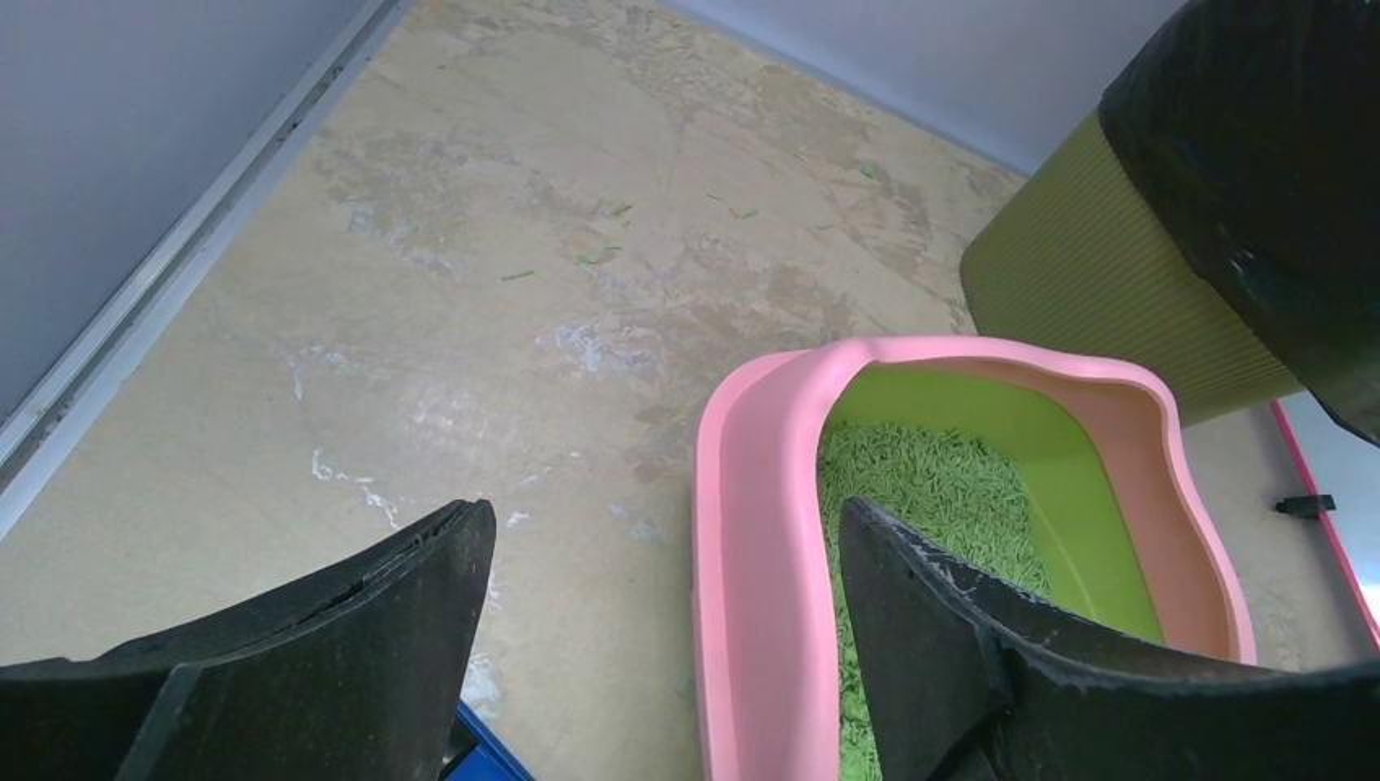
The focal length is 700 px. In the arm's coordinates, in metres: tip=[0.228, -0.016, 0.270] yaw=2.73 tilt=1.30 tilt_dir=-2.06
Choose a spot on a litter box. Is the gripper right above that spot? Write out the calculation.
Litter box: at (1071, 414)
Going straight down, the gripper lands at: (544, 649)
Offset right in the image ≈ 0.288 m
Offset up in the image ≈ 0.132 m
Image right, in the arm's axes = (cos(yaw), sin(yaw)) = (cos(2.73), sin(2.73)) = (-0.916, 0.400)
Image up, in the arm's axes = (-sin(yaw), cos(yaw)) = (-0.400, -0.916)
Move = offset right × image right + offset up × image up = 0.288 × (-0.916, 0.400) + 0.132 × (-0.400, -0.916) = (-0.317, -0.006) m
New position = tip + move = (0.228, -0.016) + (-0.317, -0.006) = (-0.089, -0.022) m
Length of the move = √((-0.317)² + (-0.006)²) = 0.317 m
Lined up (within 0.02 m)? 0.317 ≥ 0.02, so no
